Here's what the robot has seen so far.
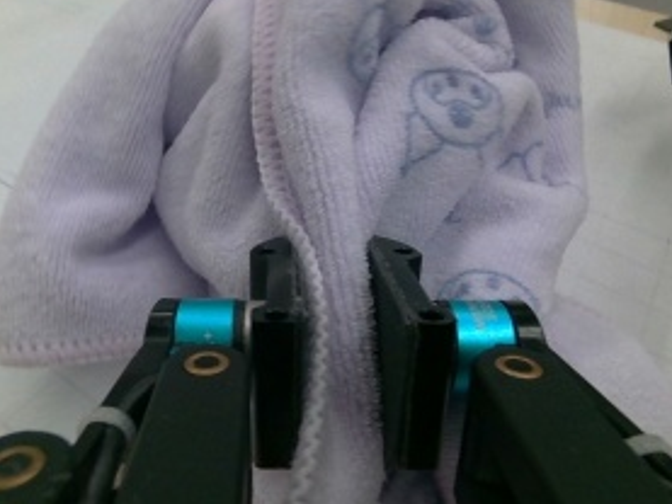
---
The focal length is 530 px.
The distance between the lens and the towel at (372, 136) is 117 mm.
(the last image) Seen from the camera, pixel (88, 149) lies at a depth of 127 mm.
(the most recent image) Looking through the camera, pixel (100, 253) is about 122 mm away.
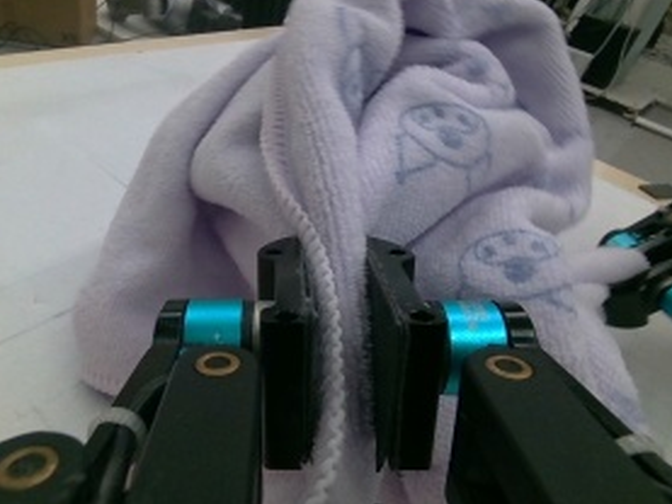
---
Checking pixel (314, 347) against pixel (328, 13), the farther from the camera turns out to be pixel (328, 13).
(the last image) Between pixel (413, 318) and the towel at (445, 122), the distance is 68 mm.
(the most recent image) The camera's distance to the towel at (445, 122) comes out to 132 mm.
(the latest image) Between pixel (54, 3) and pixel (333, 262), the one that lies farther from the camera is pixel (54, 3).
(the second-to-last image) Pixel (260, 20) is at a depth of 118 mm.
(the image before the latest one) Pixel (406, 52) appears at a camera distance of 132 mm.
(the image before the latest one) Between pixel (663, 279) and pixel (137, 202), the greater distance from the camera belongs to pixel (663, 279).
